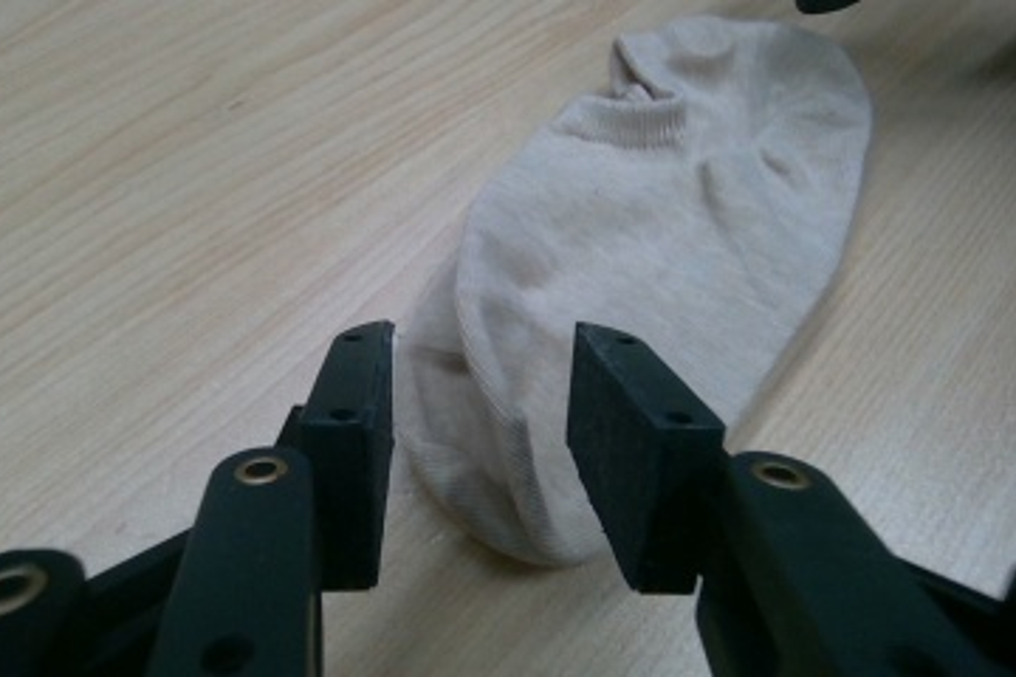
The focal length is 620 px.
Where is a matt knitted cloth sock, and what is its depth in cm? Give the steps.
Position in the image: (658, 221)
Edge pixels: (490, 184), (771, 367)
Apparent size = sqrt((771 - 490)^2 + (367 - 184)^2) = 335 px
Physical size: about 8.6 cm
Distance = focal length * physical size / apparent size = 620 * 8.6 / 335 = 15.9 cm
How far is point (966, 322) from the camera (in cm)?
16.1
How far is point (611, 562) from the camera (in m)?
0.125
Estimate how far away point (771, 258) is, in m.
0.165
